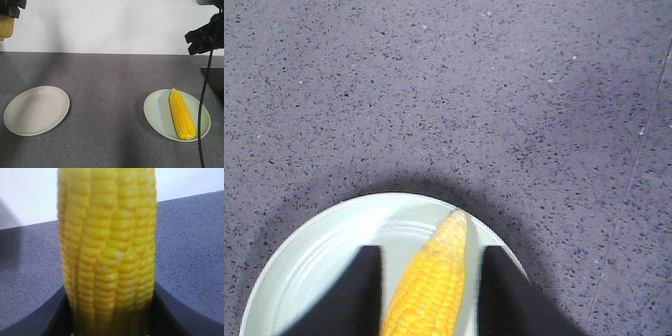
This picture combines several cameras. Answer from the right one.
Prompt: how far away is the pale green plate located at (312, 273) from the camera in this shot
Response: approximately 32.4 cm

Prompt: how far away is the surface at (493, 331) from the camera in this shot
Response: approximately 9.7 cm

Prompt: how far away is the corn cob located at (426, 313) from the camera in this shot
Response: approximately 28.1 cm

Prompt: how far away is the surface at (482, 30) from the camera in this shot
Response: approximately 37.2 cm

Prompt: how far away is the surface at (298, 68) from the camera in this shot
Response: approximately 37.0 cm

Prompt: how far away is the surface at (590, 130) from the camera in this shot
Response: approximately 35.0 cm

